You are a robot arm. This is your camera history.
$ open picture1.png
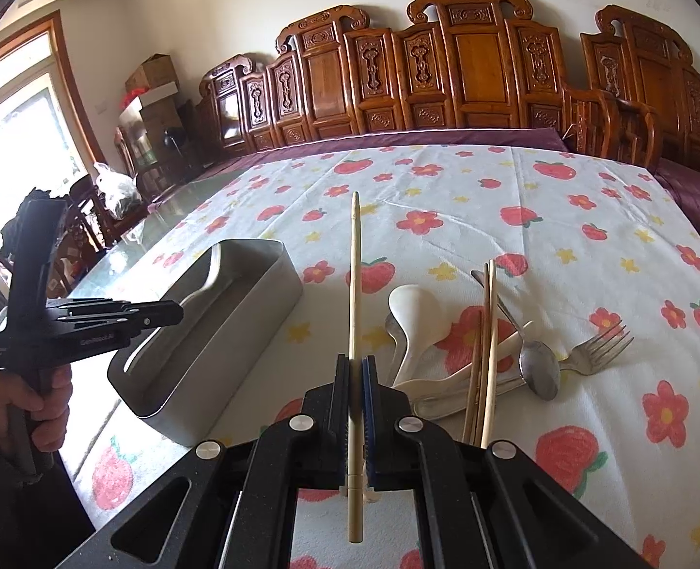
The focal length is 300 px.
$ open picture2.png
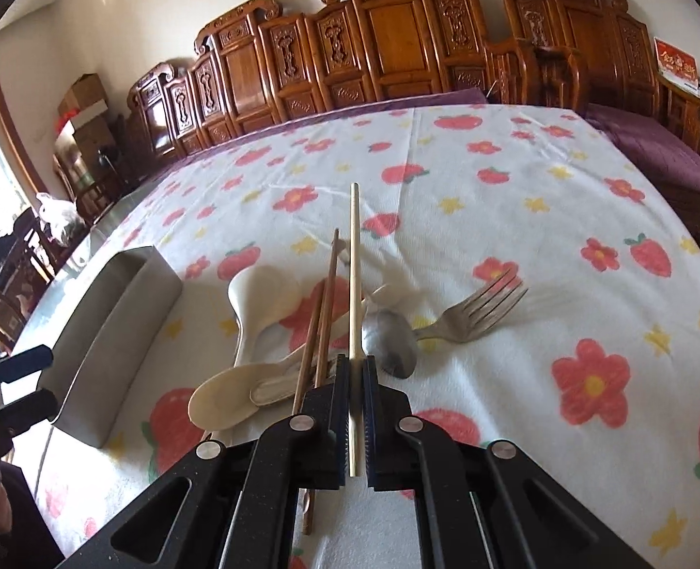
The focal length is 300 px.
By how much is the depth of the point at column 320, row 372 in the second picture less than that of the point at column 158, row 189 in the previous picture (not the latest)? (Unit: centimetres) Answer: 133.3 centimetres
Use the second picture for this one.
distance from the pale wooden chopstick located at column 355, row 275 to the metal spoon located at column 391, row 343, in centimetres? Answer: approximately 4.1 centimetres
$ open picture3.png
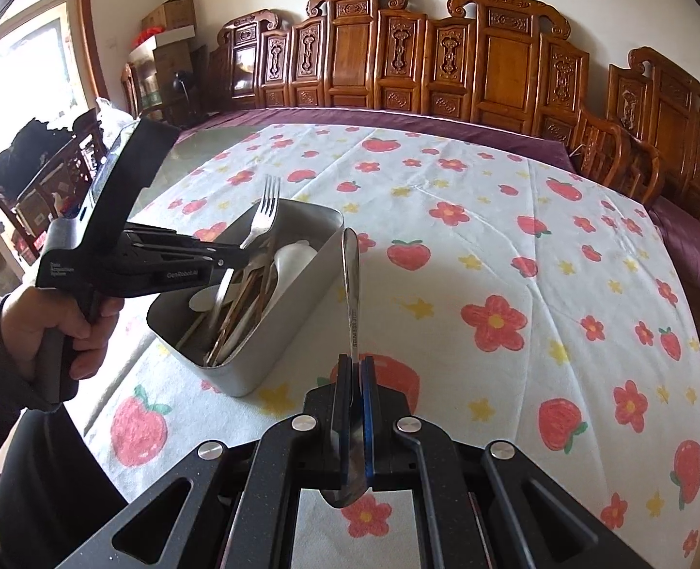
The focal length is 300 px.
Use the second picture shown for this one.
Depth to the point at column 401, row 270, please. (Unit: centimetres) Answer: approximately 21.5 centimetres
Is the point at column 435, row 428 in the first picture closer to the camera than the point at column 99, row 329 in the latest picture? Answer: yes
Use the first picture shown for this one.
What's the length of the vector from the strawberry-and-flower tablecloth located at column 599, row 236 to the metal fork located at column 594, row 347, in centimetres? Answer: approximately 17.1 centimetres
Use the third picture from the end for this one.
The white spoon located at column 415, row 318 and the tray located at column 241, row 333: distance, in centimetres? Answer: approximately 13.8 centimetres
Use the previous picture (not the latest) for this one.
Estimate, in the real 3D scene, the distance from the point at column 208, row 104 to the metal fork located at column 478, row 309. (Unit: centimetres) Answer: approximately 162.5 centimetres
